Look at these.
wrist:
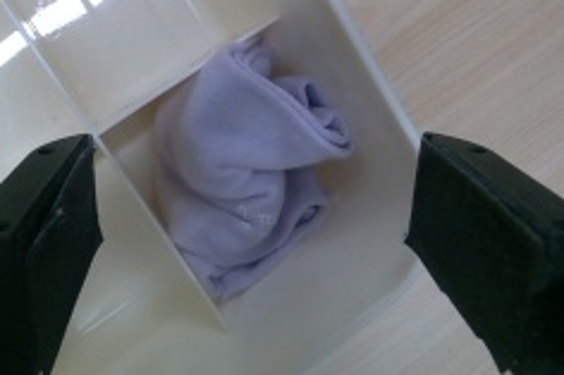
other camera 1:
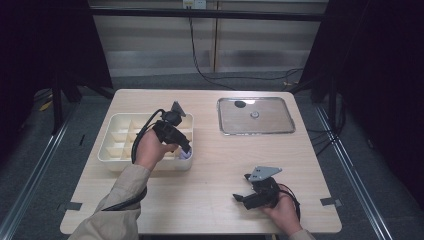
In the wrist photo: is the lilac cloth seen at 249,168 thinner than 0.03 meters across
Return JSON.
{"estimate": false}

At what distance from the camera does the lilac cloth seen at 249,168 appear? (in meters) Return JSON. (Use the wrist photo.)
{"estimate_m": 0.139}

